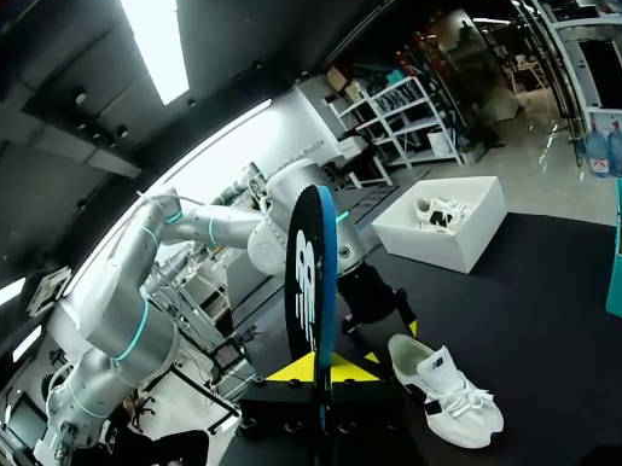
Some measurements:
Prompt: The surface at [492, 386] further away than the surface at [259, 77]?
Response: no

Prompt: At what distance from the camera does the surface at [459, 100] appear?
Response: ~2.83 m

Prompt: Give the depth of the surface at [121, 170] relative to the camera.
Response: ~3.26 m

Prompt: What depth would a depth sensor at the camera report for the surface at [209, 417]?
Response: ~1.98 m

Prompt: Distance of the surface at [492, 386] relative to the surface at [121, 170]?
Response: ~4.77 m

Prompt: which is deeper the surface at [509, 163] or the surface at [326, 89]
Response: the surface at [326, 89]

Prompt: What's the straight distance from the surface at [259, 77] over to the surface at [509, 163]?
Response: ~4.60 m

